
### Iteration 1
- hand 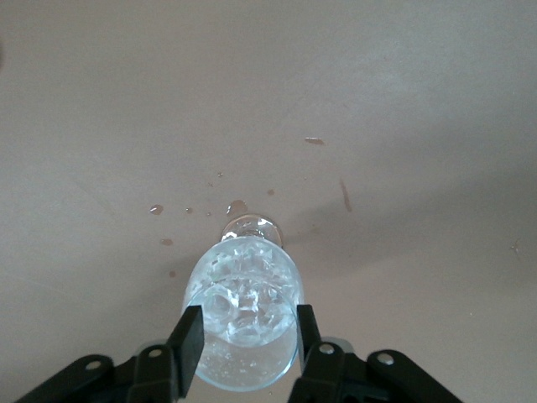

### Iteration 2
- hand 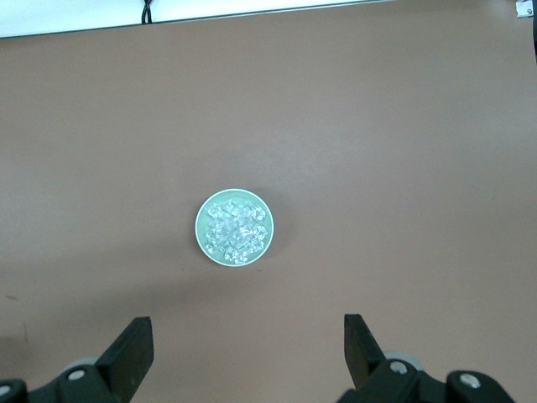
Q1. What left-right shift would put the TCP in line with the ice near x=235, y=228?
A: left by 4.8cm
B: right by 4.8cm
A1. A: left by 4.8cm

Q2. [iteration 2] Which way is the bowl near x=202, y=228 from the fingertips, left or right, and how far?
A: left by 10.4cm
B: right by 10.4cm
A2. A: left by 10.4cm

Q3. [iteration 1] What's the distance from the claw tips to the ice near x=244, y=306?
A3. 0.9cm

